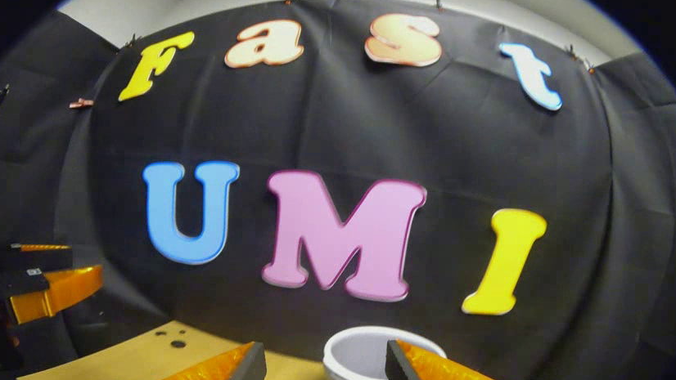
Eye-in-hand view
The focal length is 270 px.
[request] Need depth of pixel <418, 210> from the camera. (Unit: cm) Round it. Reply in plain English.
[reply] Seen from the camera, pixel <418, 210> lies at a depth of 60 cm.
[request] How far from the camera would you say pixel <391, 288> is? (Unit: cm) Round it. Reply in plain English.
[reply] From where the picture was taken, pixel <391, 288> is about 60 cm away.
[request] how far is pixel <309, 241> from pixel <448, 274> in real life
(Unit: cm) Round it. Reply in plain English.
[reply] A straight line from pixel <448, 274> to pixel <309, 241> would be 36 cm long.
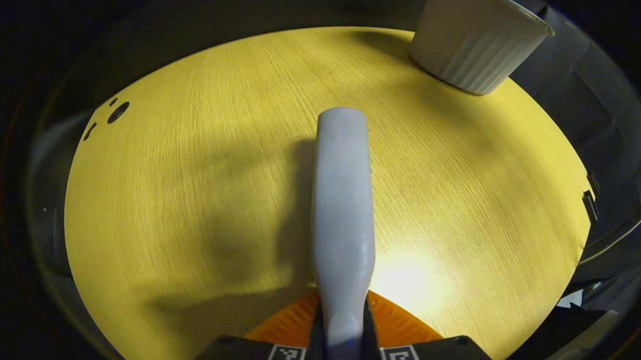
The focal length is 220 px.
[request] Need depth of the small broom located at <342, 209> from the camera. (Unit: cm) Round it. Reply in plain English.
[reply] Seen from the camera, the small broom located at <342, 209> lies at a depth of 10 cm.
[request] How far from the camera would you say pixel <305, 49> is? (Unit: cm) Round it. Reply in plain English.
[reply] From where the picture was taken, pixel <305, 49> is about 27 cm away.
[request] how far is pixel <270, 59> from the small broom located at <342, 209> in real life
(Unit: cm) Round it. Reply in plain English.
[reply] A straight line from the small broom located at <342, 209> to pixel <270, 59> would be 28 cm long.
